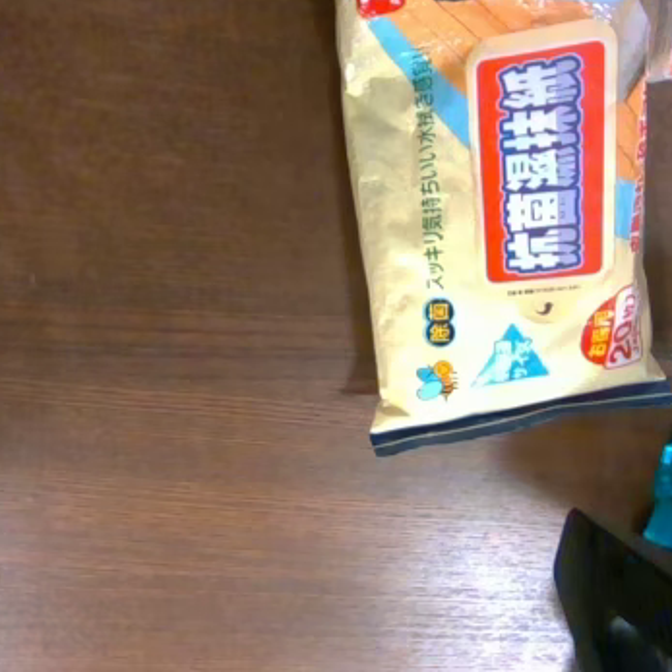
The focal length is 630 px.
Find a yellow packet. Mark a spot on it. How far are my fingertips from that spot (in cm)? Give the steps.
Where the fingertips would meet: at (245, 547), depth ≈ 9.5 cm
Yellow packet: at (490, 61), depth ≈ 23.0 cm
Ahead = object depth − fingertip depth = 23.0 − 9.5 = 13.5 cm
Right of the fingertips ≈ 8.9 cm
Down from the fingertips ≈ -13.1 cm
Total distance = √(ahead² + right² + down²) = √(13.5² + 8.9² + (-13.1)²) = 20.8 cm
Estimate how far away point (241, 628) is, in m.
0.32
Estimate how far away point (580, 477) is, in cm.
31.0
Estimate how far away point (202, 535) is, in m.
0.31
